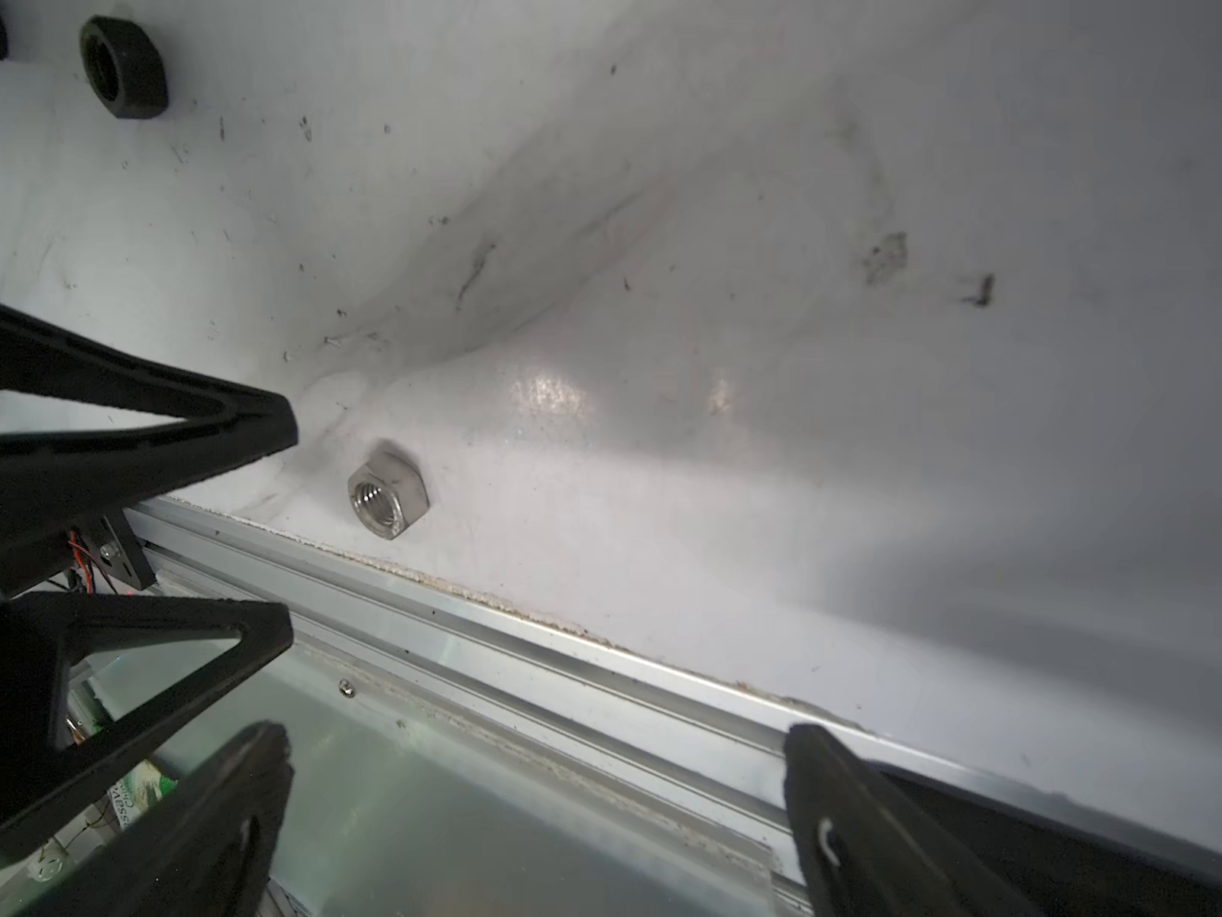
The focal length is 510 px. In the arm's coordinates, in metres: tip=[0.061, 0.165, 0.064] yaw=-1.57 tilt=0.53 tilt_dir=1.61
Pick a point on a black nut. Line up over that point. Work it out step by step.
Black nut: pixel (120, 55)
Where the gripper would land: (646, 572)
Gap right in the image ≈ -0.162 m
Gap up in the image ≈ 0.116 m
Image right, in the arm's axes = (cos(yaw), sin(yaw)) = (cos(-1.57), sin(-1.57)) = (0.001, -1.000)
Image up, in the arm's axes = (-sin(yaw), cos(yaw)) = (1.000, 0.001)
Move = gap right × image right + gap up × image up = -0.162 × (0.001, -1.000) + 0.116 × (1.000, 0.001) = (0.116, 0.162) m
Target = tip + move = (0.061, 0.165) + (0.116, 0.162) = (0.177, 0.327) m
Distance to move = √(0.116² + 0.162²) = 0.199 m
Lined up to begin with (within 0.02 m)? 0.199 ≥ 0.02, so no
